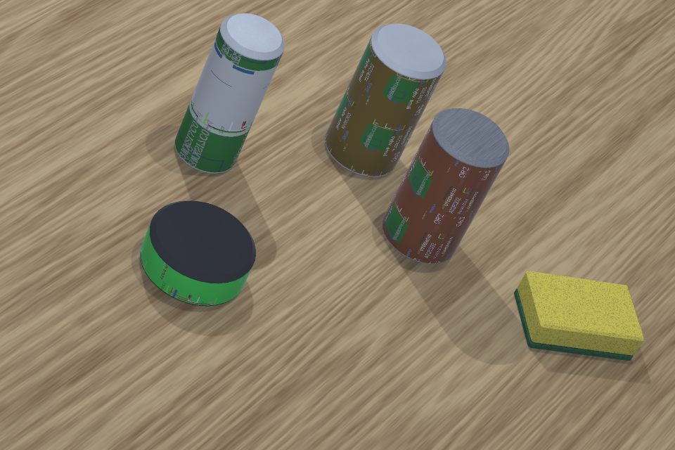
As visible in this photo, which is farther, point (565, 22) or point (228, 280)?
point (565, 22)

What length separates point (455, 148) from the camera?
1554mm

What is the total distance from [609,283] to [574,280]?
0.034 metres

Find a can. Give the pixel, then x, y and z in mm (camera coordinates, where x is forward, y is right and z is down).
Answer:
(445, 185), at (1571, 85, -31)

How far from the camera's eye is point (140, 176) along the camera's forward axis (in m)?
1.590

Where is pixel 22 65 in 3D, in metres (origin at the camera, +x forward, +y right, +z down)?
(1.634, -0.259, -0.131)

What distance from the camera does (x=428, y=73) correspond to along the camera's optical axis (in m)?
1.612

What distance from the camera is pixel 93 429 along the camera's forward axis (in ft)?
4.569

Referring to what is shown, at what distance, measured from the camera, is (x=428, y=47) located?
1.635m

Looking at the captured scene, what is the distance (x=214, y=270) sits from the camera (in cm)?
149.4

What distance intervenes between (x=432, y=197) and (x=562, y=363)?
173mm

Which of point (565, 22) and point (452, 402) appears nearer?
point (452, 402)

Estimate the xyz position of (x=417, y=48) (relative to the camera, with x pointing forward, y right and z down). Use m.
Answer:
(1.629, 0.065, -0.145)

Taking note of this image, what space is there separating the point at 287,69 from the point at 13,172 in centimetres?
30.9

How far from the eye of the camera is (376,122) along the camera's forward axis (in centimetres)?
164.0

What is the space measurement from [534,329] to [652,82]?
42.8 centimetres

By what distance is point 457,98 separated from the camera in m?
1.807

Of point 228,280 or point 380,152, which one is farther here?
point 380,152
